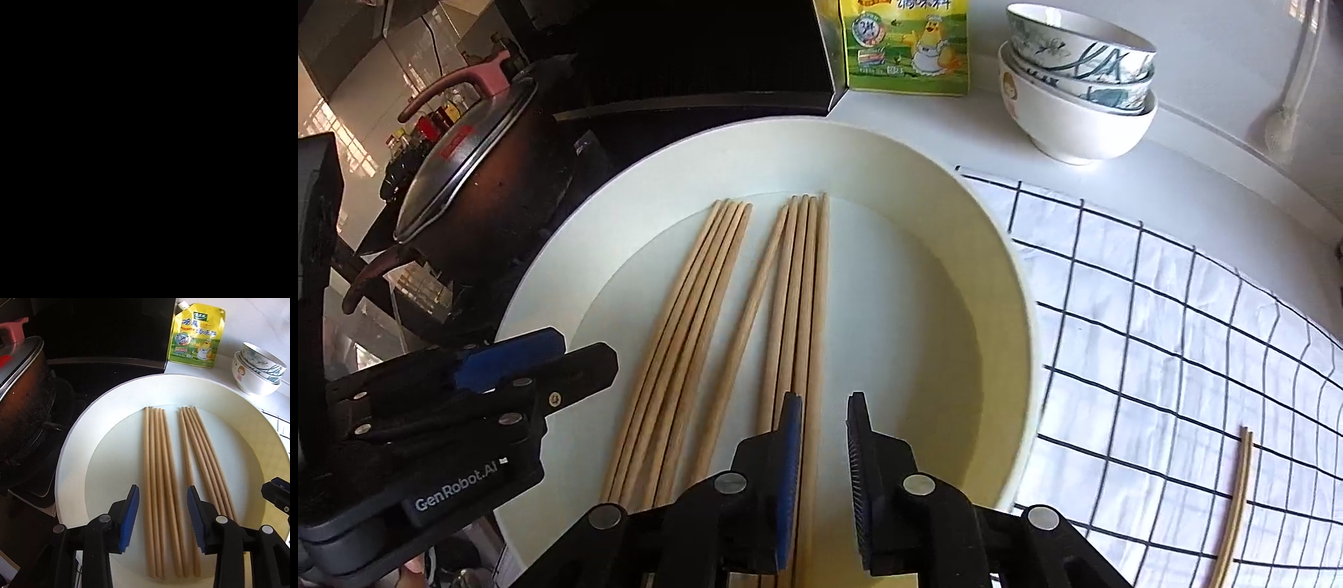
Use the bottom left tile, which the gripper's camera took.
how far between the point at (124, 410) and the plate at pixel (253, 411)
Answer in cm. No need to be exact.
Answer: About 20 cm.
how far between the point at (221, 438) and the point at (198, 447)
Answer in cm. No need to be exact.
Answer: About 5 cm.
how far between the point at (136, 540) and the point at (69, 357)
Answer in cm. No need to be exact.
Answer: About 47 cm.
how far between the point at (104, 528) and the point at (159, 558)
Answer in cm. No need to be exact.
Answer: About 12 cm.
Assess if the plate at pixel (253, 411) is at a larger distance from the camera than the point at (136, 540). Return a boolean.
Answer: true
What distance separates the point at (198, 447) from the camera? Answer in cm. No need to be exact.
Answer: Roughly 21 cm.
